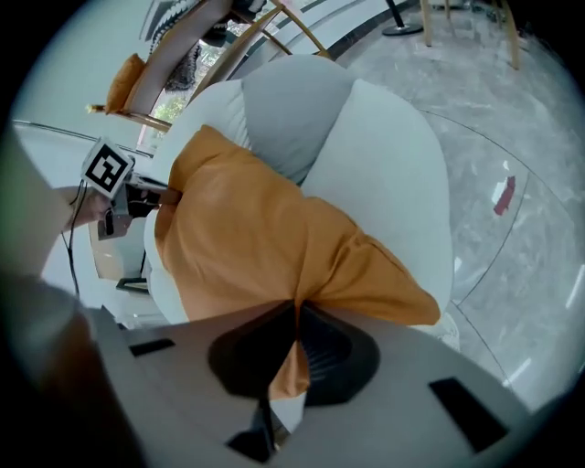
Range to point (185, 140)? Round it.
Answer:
27 cm
